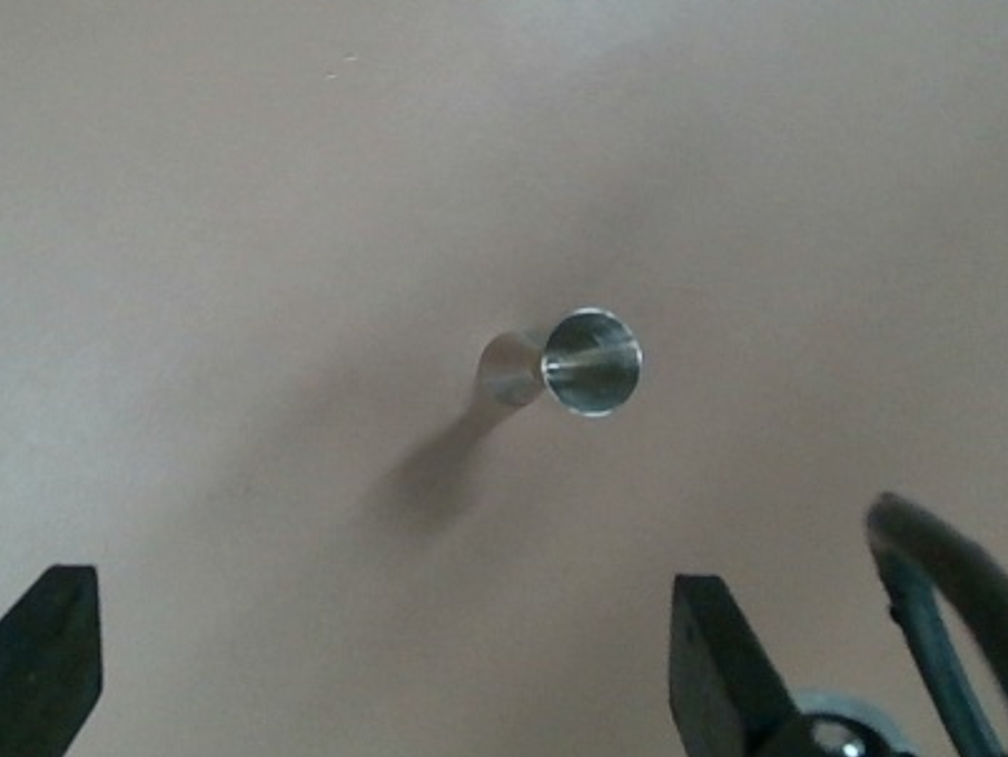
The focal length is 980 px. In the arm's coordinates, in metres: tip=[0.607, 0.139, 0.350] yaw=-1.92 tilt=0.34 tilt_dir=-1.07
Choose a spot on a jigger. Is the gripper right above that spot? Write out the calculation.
Jigger: at (585, 374)
Going straight down, the gripper lands at: (273, 487)
Offset right in the picture ≈ 0.137 m
Offset up in the picture ≈ 0.053 m
Picture right, in the arm's axes = (cos(yaw), sin(yaw)) = (cos(-1.92), sin(-1.92)) = (-0.342, -0.940)
Picture up, in the arm's axes = (-sin(yaw), cos(yaw)) = (0.940, -0.342)
Move = offset right · picture right + offset up · picture up = 0.137 · (-0.342, -0.940) + 0.053 · (0.940, -0.342) = (0.003, -0.147) m
Target = tip + move = (0.607, 0.139) + (0.003, -0.147) = (0.610, -0.008) m
Distance to move = √(0.003² + (-0.147)²) = 0.147 m
Lined up (within 0.02 m)? 0.147 ≥ 0.02, so no
